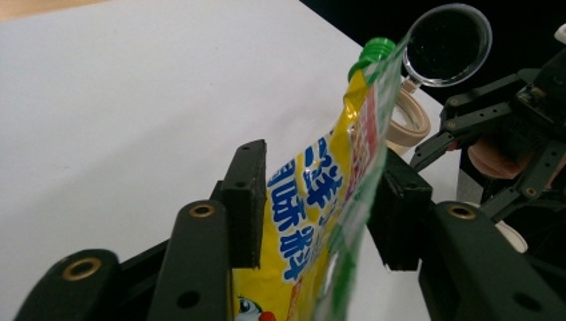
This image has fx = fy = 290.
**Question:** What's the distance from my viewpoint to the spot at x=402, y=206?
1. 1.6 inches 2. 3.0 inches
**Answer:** 2

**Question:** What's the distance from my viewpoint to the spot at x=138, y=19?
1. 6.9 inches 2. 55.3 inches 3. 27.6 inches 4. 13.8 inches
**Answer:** 4

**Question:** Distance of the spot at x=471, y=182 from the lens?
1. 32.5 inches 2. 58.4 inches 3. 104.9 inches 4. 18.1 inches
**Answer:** 2

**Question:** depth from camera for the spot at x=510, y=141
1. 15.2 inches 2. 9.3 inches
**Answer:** 2

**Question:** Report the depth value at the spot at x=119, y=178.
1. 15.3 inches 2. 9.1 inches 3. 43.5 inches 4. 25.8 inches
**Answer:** 2

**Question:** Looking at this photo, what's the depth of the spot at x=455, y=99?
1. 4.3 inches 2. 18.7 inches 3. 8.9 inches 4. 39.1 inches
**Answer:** 3

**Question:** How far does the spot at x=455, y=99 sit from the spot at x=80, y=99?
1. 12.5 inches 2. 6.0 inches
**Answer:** 1

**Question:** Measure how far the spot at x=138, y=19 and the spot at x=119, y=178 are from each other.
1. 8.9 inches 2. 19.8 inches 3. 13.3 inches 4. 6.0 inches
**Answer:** 1

